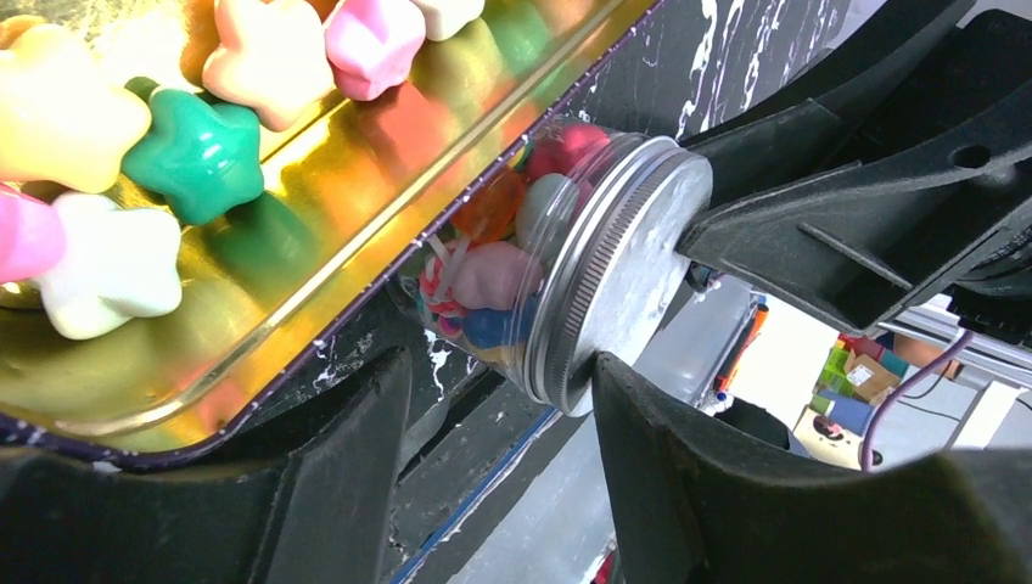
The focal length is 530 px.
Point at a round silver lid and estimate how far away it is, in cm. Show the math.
Pixel: (617, 273)
Endpoints: (552, 403), (679, 148)
Span in pixels = √((679 − 552)² + (403 − 148)²) = 285 px
Physical span ≈ 7.7 cm
Depth = focal length × physical span / span in pixels = 530 × 7.7 / 285 = 14.3 cm
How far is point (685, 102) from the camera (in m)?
0.297
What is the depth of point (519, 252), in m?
0.132
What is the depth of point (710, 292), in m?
0.552
